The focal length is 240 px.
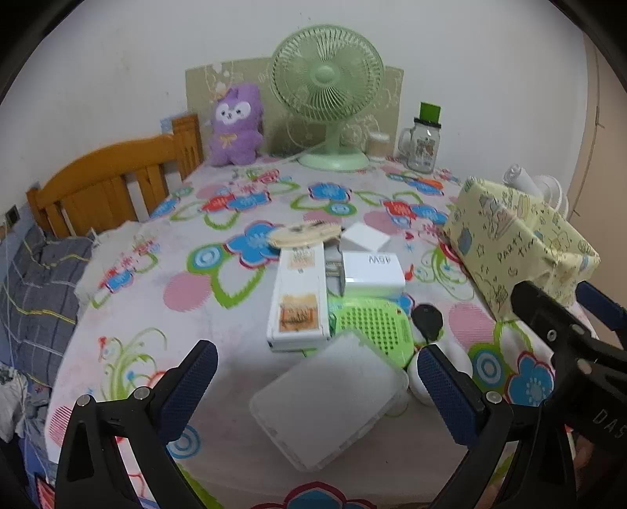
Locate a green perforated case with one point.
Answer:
(372,325)

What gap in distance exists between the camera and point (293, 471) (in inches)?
4.41

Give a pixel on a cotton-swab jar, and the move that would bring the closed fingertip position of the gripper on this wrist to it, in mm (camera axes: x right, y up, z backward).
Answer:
(378, 147), offset (159, 359, -411)

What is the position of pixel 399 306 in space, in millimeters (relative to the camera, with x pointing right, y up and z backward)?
(78, -31, -215)

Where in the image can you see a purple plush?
(235, 125)

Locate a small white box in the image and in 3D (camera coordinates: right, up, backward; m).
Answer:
[364, 237], at (0.052, 0.040, -0.255)

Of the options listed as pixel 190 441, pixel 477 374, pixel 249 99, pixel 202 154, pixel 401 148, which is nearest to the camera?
pixel 190 441

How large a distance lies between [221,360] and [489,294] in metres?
0.26

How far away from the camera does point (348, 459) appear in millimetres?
119

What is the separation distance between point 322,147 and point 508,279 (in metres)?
0.49

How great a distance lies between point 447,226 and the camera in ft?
0.94

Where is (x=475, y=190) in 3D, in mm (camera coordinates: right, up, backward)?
(183, 97, -222)

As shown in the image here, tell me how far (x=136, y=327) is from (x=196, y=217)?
0.20 m

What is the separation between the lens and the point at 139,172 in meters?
0.54

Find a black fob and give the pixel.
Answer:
(428,319)

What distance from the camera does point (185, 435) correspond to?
0.395ft

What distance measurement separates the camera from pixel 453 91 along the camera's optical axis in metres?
0.48

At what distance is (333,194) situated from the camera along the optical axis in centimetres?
39.0

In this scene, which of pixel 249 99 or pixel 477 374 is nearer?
pixel 477 374

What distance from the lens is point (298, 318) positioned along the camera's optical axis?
0.544 feet

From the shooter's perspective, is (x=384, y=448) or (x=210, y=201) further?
(x=210, y=201)

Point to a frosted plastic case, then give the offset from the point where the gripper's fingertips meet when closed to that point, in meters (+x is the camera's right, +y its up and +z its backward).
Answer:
[329,395], offset (0.008, -0.033, 0.008)

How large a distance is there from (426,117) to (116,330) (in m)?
0.68
